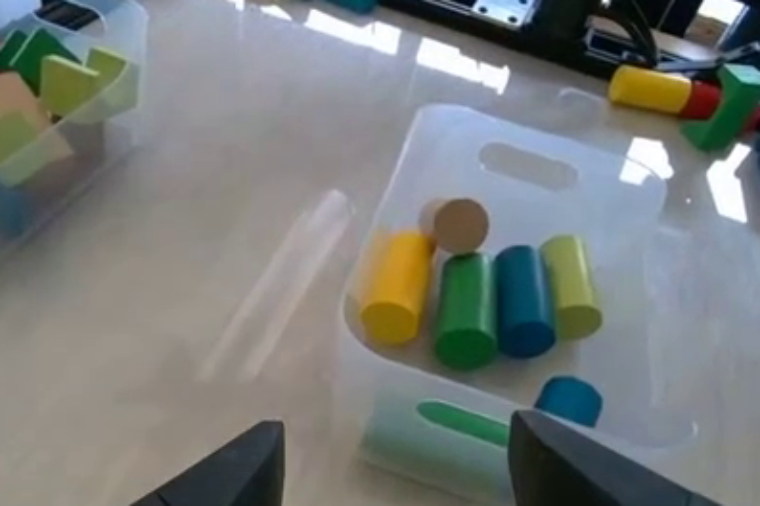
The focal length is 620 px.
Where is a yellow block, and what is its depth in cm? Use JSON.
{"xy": [646, 89], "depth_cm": 54.3}
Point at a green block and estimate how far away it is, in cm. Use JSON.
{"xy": [715, 131], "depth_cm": 51.9}
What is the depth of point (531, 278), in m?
0.33
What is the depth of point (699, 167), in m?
0.50
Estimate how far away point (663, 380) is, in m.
0.34
